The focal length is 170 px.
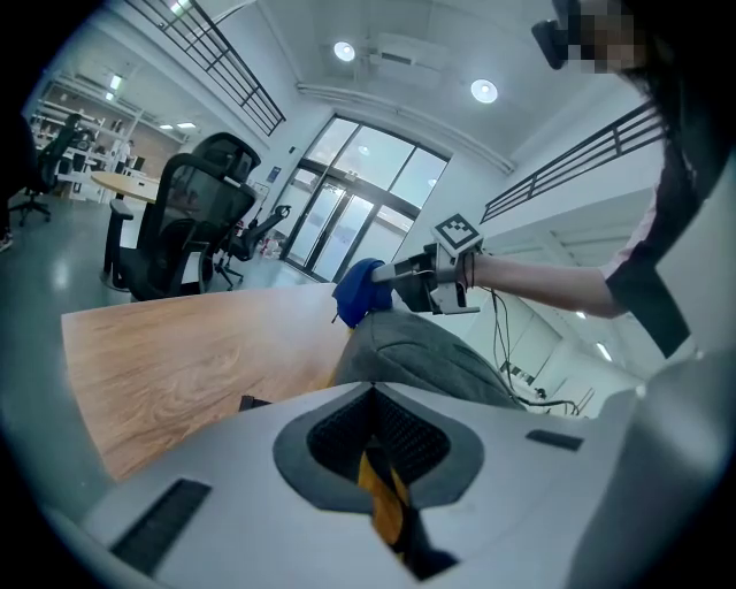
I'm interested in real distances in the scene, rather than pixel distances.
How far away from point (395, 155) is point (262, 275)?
4.17 meters

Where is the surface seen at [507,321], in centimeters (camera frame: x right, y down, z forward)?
(343.8, 65.3, 366.0)

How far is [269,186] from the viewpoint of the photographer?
3668 mm

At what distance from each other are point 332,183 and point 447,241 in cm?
477.3

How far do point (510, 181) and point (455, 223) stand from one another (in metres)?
4.79

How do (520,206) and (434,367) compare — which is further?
(520,206)

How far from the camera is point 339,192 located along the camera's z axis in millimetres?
3985

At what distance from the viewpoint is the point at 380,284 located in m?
0.30

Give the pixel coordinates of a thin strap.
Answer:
[384, 504]

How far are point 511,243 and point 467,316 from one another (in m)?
1.87

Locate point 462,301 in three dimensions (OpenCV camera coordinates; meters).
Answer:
(0.141, 0.010, 0.247)

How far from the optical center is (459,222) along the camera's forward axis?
0.24 m

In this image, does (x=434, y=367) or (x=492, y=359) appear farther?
(x=492, y=359)

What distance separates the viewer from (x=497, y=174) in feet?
10.55

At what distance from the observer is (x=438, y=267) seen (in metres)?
0.24

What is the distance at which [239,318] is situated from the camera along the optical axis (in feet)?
0.87

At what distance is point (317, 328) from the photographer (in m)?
0.40

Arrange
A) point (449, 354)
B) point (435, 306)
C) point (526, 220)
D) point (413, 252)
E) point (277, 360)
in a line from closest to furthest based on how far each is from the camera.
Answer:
1. point (449, 354)
2. point (277, 360)
3. point (435, 306)
4. point (526, 220)
5. point (413, 252)
